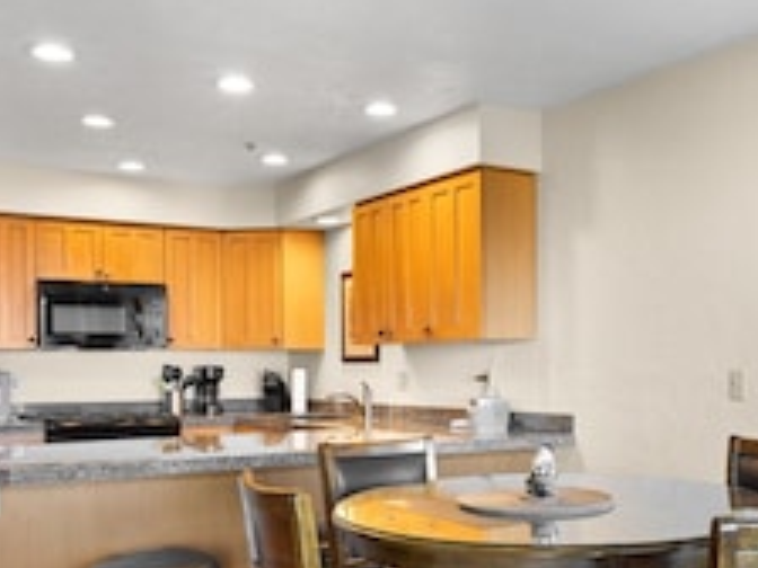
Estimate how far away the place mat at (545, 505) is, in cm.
221.3
